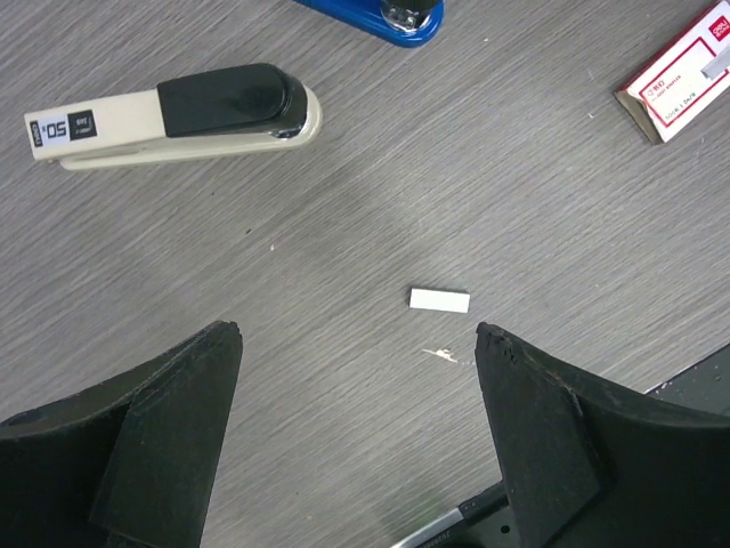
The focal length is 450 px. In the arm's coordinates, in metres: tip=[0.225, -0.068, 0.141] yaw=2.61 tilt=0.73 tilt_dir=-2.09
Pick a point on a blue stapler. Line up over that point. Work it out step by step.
Blue stapler: at (406, 23)
Spot straight below the gripper: (360, 275)
Gap right in the picture ≈ 0.026 m
Gap up in the picture ≈ 0.139 m
Picture right, in the arm's axes = (cos(yaw), sin(yaw)) = (cos(2.61), sin(2.61)) = (-0.862, 0.507)
Picture up, in the arm's axes = (-sin(yaw), cos(yaw)) = (-0.507, -0.862)
Move = gap right · picture right + gap up · picture up = 0.026 · (-0.862, 0.507) + 0.139 · (-0.507, -0.862) = (-0.093, -0.107) m
Target = tip + move = (0.225, -0.068) + (-0.093, -0.107) = (0.132, -0.175) m
Distance to move = √((-0.093)² + (-0.107)²) = 0.142 m
Lined up to begin with (within 0.02 m)? 0.142 ≥ 0.02, so no
